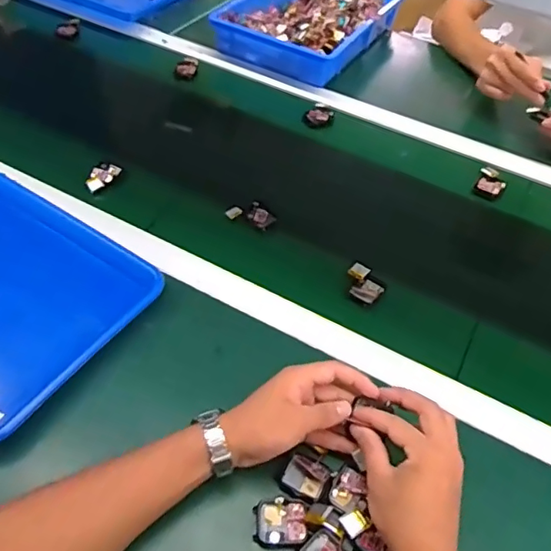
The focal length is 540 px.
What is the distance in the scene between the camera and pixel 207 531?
17.67 inches

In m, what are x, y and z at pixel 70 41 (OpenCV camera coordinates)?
(-0.364, -0.416, 0.956)

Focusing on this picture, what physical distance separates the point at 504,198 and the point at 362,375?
16.80 inches

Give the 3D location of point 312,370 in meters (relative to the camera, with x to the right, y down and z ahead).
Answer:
(0.032, 0.084, 0.474)

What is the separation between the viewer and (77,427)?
53.6 centimetres

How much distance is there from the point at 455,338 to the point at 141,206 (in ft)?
1.38

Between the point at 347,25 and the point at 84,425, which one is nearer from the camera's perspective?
the point at 84,425

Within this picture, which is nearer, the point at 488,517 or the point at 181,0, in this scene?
the point at 488,517

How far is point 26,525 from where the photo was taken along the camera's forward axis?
40.2cm

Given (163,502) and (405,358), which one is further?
(405,358)

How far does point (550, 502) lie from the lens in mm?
508

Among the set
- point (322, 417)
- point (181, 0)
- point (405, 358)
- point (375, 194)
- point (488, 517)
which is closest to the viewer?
point (322, 417)

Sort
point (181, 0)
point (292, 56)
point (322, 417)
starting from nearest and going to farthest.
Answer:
point (322, 417) → point (292, 56) → point (181, 0)

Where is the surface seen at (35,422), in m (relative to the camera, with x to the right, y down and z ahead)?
(-0.232, 0.142, 0.520)

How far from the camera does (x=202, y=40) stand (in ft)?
3.45

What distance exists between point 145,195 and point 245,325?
9.69 inches

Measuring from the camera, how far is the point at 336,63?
2.972 ft

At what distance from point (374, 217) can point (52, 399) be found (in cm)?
52.7

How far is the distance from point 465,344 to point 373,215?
30.0cm

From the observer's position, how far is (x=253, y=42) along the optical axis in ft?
3.06

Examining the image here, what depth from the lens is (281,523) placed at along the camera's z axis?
0.46 m

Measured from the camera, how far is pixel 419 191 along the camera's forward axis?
83.6 cm

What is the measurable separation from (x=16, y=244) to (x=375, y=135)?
21.04 inches
